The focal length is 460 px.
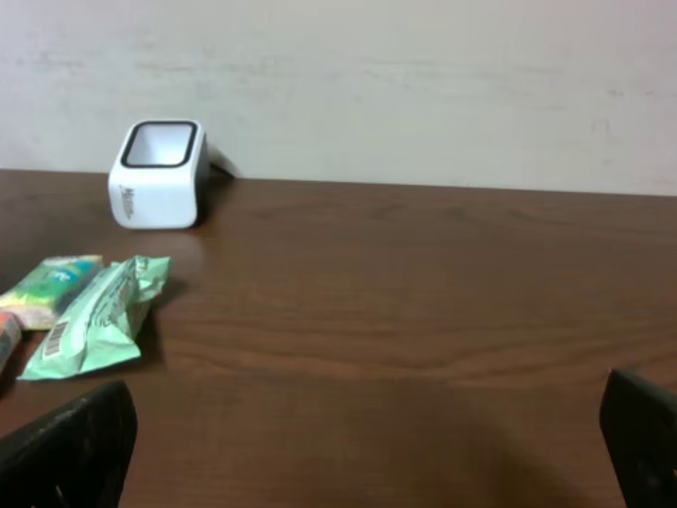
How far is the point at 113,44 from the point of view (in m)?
0.554

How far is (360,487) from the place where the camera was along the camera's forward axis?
25.1 centimetres

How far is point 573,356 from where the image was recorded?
1.097ft

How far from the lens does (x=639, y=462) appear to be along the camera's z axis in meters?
0.082

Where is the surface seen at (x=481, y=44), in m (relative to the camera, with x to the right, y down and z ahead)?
(0.165, -0.241, 0.516)

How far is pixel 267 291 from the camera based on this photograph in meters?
0.406

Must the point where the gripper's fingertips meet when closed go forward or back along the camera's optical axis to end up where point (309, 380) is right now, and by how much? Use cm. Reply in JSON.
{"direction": "forward", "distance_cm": 22.3}

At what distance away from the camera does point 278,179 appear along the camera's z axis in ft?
2.030

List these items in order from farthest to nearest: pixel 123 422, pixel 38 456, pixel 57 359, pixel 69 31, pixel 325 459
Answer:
1. pixel 69 31
2. pixel 57 359
3. pixel 325 459
4. pixel 123 422
5. pixel 38 456

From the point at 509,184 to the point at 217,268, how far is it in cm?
39.3

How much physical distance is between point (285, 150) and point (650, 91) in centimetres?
45.3

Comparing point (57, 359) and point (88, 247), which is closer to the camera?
point (57, 359)

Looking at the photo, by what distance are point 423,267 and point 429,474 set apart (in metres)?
0.216

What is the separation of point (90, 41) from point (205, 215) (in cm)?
25.4

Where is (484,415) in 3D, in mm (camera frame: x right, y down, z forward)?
(94, 104, 290)

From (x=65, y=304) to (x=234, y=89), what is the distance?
0.333m

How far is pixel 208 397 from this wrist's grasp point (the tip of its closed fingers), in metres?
0.238

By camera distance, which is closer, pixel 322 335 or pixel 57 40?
pixel 322 335

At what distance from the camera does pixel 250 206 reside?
1.808ft

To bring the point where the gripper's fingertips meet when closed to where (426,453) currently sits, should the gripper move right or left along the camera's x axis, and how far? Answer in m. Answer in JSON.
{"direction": "right", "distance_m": 0.048}

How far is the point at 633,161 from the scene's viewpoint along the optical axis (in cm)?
56.9

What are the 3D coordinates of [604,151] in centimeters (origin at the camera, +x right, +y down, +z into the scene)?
(34.1, -13.1, 56.6)

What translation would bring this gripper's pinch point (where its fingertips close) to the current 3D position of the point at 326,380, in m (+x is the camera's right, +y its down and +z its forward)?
(-0.012, 0.053, 0.223)

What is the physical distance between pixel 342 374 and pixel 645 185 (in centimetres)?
51.2

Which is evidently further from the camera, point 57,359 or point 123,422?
point 57,359

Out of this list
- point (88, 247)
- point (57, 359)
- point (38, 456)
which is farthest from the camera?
point (88, 247)

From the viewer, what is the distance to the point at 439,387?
311mm
